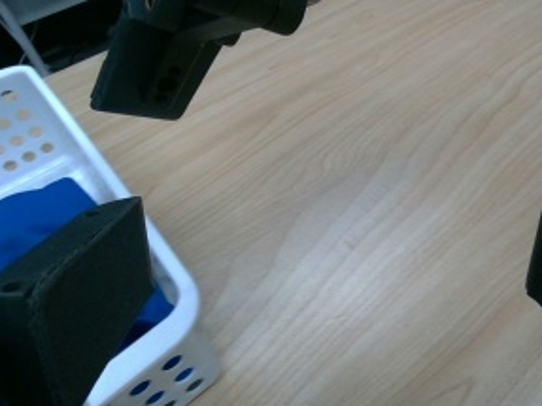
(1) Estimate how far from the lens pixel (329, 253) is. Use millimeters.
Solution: 238 mm.
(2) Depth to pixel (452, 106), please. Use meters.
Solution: 0.31 m.
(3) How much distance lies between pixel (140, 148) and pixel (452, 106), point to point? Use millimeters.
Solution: 249 mm.
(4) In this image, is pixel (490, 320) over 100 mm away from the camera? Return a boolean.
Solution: True
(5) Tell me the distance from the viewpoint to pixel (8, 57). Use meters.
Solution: 1.93 m.
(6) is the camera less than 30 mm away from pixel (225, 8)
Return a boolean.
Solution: False
